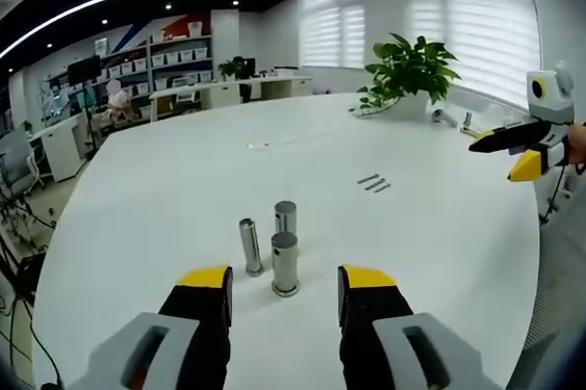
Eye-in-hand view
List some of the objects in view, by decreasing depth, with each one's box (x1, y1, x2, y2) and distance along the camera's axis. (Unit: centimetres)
white storage bin: [199, 71, 212, 82]; 470.7 cm
white storage bin: [154, 78, 168, 90]; 427.7 cm
white storage bin: [151, 54, 164, 68]; 401.2 cm
white storage bin: [133, 58, 147, 72]; 384.1 cm
white desk: [150, 76, 312, 122]; 281.2 cm
green potted plant: [358, 33, 461, 119]; 66.2 cm
silver metal cylinder: [239, 218, 263, 277]; 19.6 cm
silver metal cylinder: [275, 201, 297, 235]; 18.7 cm
silver metal cylinder: [272, 232, 299, 297]; 15.4 cm

